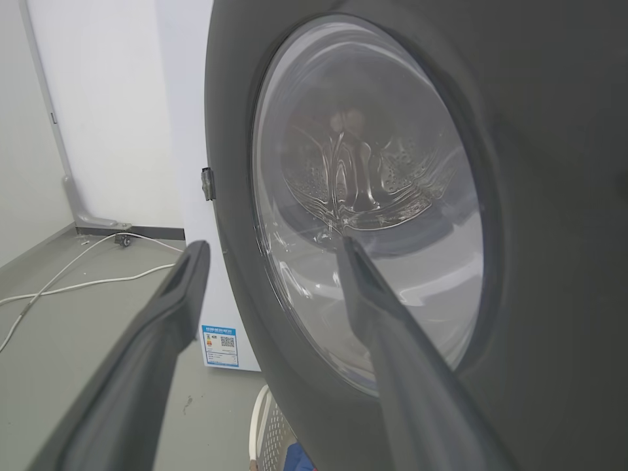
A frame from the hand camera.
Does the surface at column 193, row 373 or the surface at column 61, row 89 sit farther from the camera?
Of the surface at column 193, row 373 and the surface at column 61, row 89, the one farther from the camera is the surface at column 61, row 89.

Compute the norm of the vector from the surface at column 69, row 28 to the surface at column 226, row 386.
The actual distance between the surface at column 69, row 28 and the surface at column 226, row 386 is close to 110.2 centimeters.

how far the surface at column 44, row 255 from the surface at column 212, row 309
The surface at column 44, row 255 and the surface at column 212, row 309 sit about 85.3 centimeters from each other.

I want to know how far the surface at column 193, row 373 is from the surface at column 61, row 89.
The surface at column 61, row 89 lies at a distance from the surface at column 193, row 373 of about 98.6 centimeters.

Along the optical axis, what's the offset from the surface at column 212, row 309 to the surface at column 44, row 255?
From the viewpoint, the surface at column 44, row 255 is farther than the surface at column 212, row 309 by approximately 42.4 centimeters.

